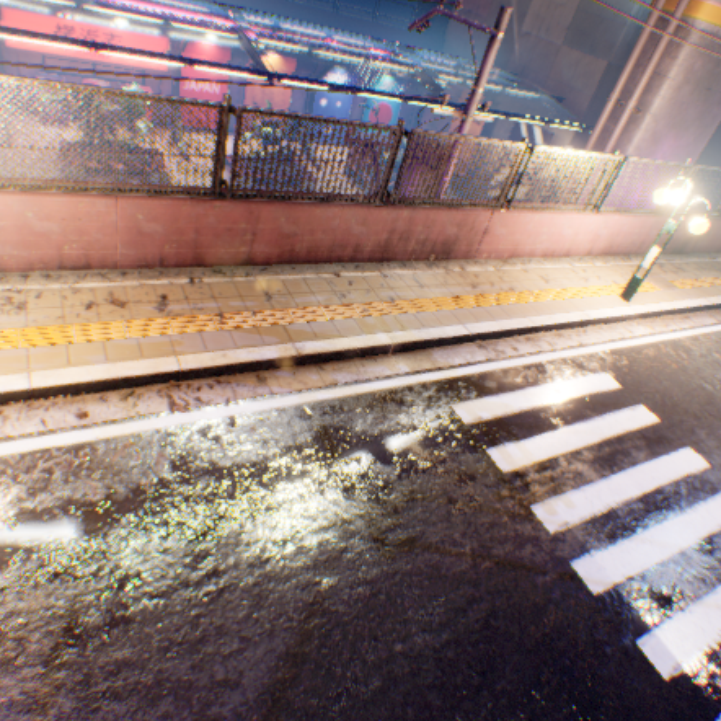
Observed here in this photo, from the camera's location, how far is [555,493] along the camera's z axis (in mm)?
5984

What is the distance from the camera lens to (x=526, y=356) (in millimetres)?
8014

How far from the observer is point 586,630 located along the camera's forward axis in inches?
189

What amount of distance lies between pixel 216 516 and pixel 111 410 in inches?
63.0

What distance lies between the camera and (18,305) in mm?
5826

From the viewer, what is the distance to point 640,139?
12.1 meters

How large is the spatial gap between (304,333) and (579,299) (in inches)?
223

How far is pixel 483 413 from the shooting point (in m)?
6.73

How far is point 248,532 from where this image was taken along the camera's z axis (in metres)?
4.72

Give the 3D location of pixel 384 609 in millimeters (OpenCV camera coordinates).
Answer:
(202, 2049, 4502)

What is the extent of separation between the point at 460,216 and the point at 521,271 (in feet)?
6.34

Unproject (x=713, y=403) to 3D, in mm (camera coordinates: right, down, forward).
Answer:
(5667, 670, 8331)

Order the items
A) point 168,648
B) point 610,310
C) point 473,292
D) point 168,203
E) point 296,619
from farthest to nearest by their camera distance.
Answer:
1. point 610,310
2. point 473,292
3. point 168,203
4. point 296,619
5. point 168,648

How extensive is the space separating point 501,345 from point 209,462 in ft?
15.8

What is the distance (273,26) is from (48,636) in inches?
877

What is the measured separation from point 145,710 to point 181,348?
3.43 m

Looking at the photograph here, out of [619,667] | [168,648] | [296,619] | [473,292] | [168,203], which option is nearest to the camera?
[168,648]

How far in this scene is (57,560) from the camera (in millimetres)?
4165

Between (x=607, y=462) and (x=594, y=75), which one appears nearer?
(x=607, y=462)

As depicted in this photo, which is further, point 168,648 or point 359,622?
point 359,622

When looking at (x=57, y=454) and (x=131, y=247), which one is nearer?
(x=57, y=454)

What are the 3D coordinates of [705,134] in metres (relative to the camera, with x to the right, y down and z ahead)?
(8.98, -5.90, 13.00)

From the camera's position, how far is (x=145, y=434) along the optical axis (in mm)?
5219
